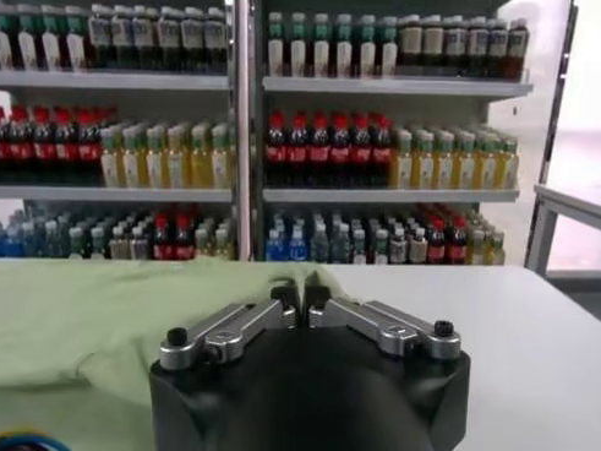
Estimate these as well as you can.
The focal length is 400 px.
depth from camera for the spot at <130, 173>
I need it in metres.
1.346 metres
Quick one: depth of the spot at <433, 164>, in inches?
53.0 inches
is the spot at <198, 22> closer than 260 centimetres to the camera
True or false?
True
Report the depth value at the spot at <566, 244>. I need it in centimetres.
210.2 centimetres
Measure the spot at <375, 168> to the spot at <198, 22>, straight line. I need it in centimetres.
73.5 centimetres
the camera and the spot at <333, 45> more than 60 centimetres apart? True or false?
True
